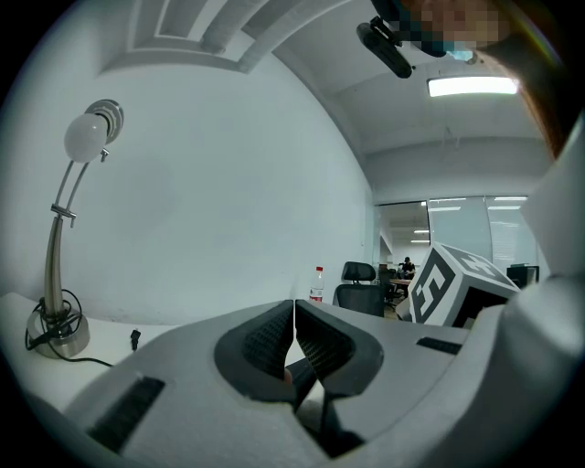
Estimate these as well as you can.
Weighing the surface at (319, 278) against the surface at (343, 257) for camera distance, the nearer is the surface at (319, 278).
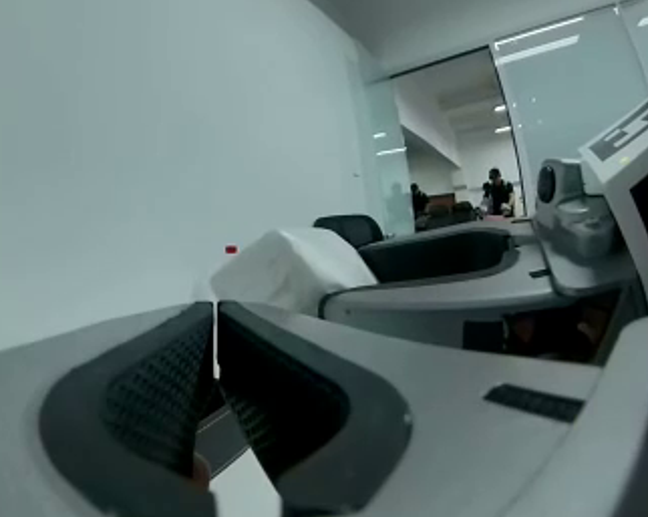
Weighing the surface at (339, 93) against the surface at (479, 119) for camera distance, the nearer is the surface at (339, 93).
